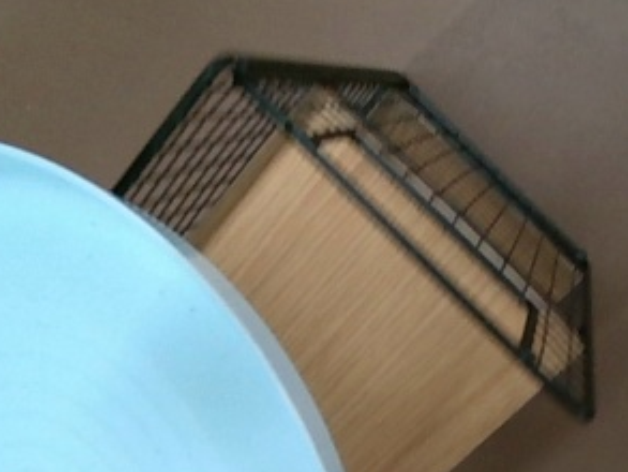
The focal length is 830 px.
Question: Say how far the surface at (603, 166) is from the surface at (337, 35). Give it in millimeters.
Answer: 171mm

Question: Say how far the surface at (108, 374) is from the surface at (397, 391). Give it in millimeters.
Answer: 178mm

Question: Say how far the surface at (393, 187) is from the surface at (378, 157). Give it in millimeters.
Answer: 12mm

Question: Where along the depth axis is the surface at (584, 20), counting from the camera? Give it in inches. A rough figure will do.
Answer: 18in

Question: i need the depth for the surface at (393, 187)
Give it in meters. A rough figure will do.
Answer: 0.30m

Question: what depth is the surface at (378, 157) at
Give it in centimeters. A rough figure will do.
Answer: 30cm

